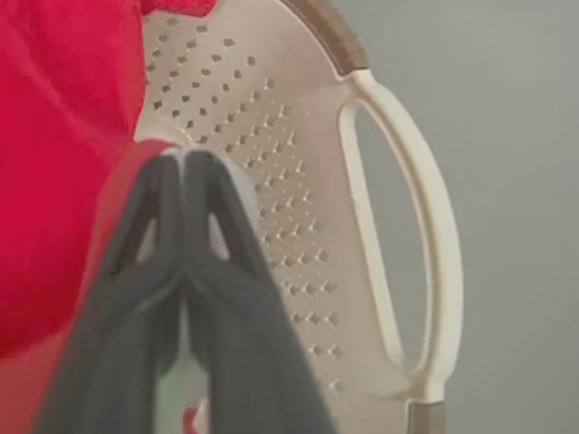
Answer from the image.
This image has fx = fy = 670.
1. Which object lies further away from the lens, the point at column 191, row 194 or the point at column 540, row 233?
the point at column 540, row 233
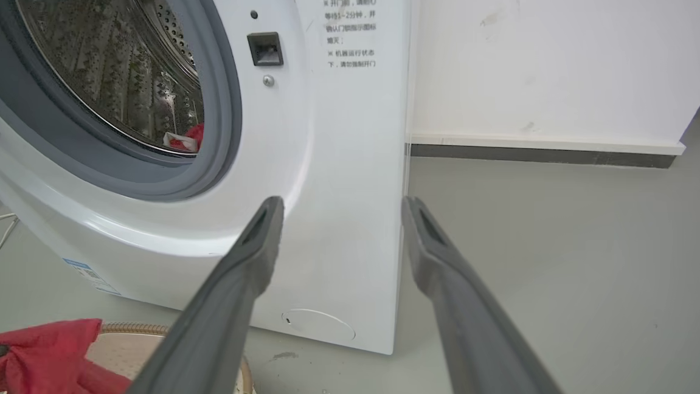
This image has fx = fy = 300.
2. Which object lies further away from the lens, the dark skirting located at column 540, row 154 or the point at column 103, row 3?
the dark skirting located at column 540, row 154
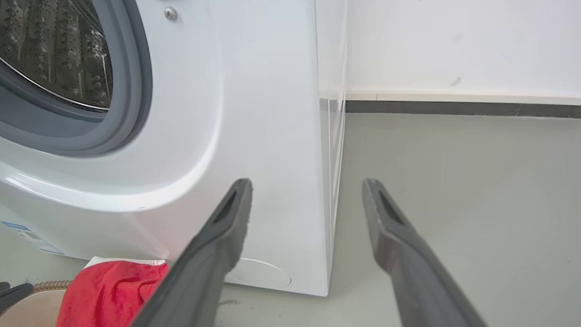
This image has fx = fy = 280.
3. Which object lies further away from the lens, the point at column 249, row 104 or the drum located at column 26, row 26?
the drum located at column 26, row 26
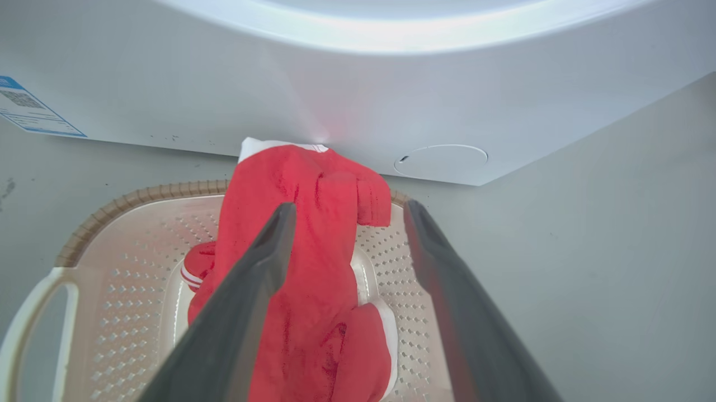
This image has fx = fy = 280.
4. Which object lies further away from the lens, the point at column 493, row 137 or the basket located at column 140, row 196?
the point at column 493, row 137
